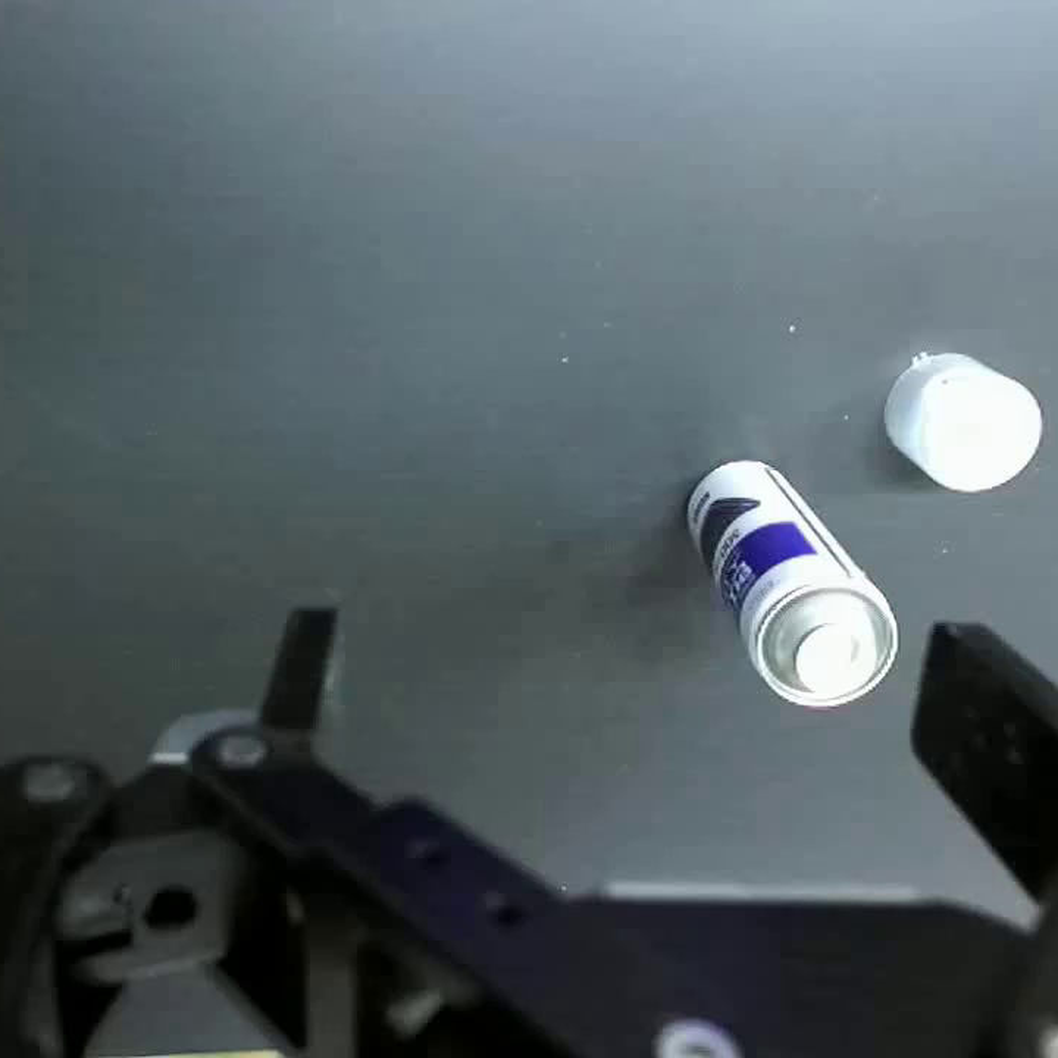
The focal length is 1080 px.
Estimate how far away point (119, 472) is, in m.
0.627
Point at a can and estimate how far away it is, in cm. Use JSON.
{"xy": [803, 600], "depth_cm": 46.1}
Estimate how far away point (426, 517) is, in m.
0.628
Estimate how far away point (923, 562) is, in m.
0.623
